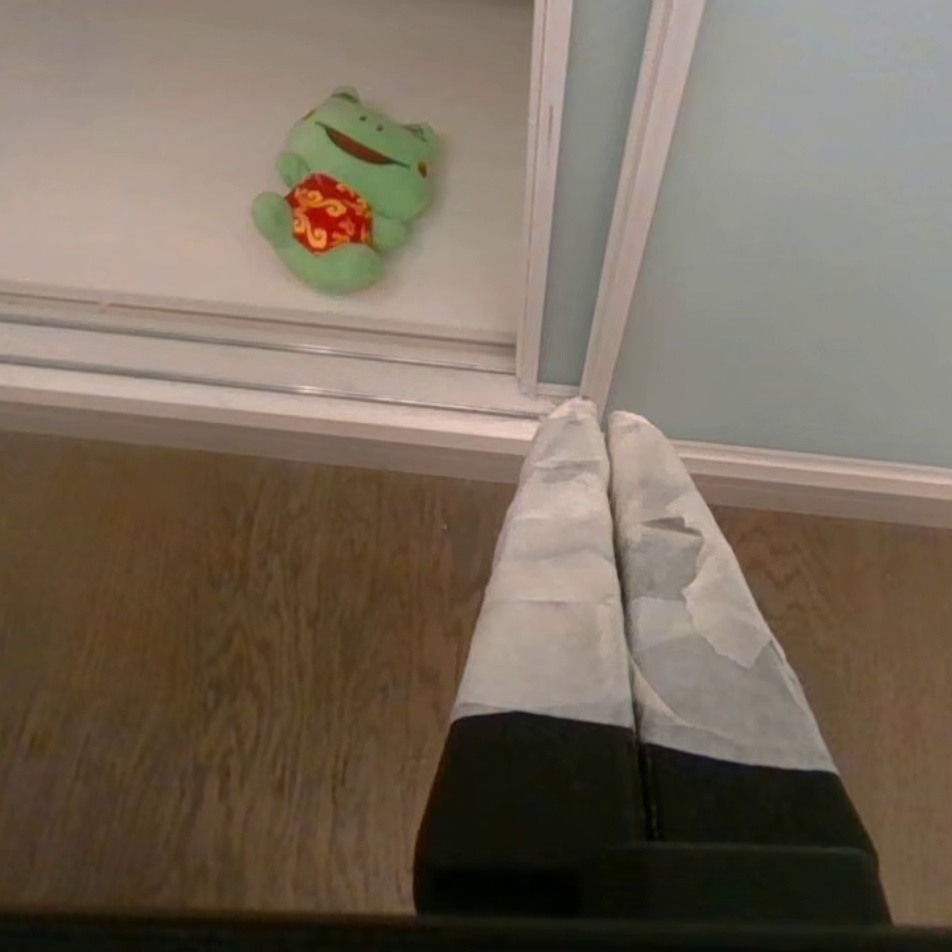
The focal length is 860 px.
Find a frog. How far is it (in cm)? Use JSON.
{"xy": [353, 167], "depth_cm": 70.7}
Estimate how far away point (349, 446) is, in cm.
73.8
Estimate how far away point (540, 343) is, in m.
0.646
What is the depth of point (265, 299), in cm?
73.9
